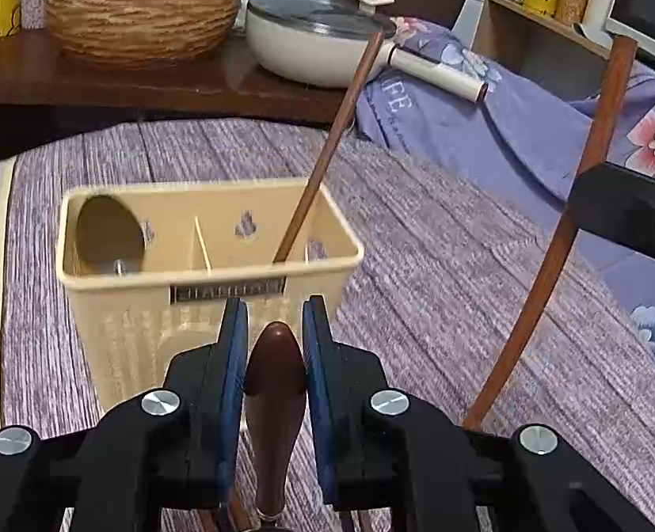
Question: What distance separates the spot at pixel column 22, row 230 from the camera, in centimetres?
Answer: 39.2 cm

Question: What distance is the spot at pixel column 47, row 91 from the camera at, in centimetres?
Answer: 66.5 cm

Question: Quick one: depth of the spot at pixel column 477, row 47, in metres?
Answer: 1.254 m

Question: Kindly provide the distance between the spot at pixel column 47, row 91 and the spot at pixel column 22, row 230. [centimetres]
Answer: 40.9 cm

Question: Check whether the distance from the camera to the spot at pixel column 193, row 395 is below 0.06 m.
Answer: No

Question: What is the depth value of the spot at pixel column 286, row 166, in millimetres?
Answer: 589 mm

